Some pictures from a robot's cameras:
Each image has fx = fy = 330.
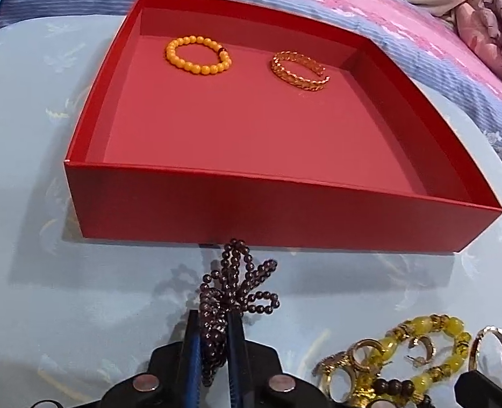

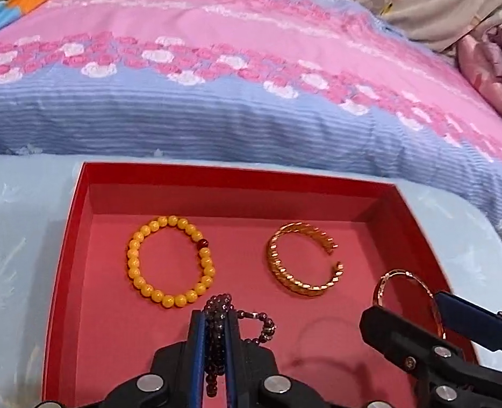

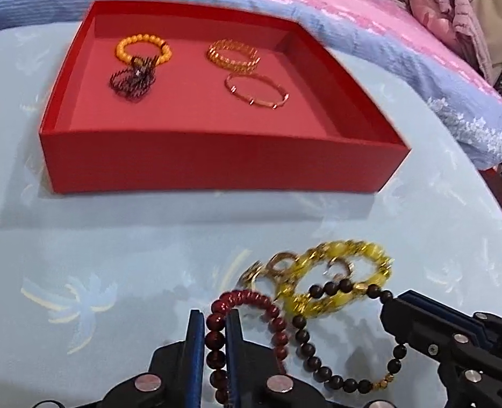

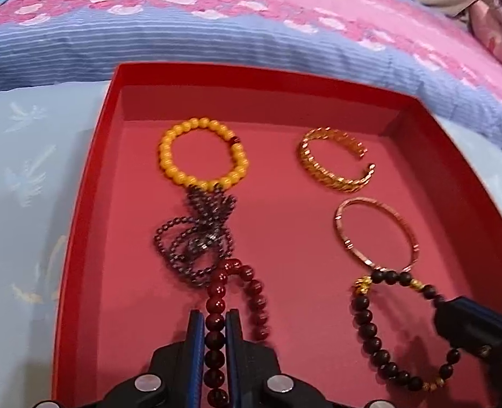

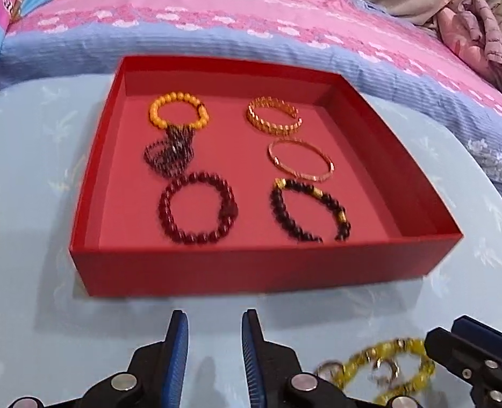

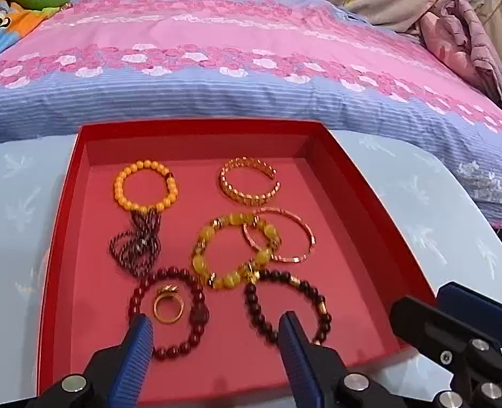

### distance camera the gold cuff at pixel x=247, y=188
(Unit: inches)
12.1 inches.

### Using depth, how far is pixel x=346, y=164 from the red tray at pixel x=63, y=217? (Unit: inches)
9.3 inches.

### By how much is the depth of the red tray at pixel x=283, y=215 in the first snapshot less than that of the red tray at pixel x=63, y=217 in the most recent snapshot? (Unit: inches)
2.3 inches.

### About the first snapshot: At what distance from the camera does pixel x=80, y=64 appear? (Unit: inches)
9.0 inches.

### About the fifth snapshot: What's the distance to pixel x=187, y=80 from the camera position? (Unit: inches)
12.7 inches.

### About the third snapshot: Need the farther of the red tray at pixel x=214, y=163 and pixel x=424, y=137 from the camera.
Pixel x=424, y=137.

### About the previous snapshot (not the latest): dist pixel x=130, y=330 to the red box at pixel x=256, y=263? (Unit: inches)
3.0 inches.

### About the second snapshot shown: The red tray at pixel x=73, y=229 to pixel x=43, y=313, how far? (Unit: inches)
2.3 inches.

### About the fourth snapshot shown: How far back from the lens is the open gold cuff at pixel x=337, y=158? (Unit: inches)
9.4 inches.

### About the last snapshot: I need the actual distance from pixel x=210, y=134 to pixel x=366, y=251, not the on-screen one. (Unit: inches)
6.9 inches.

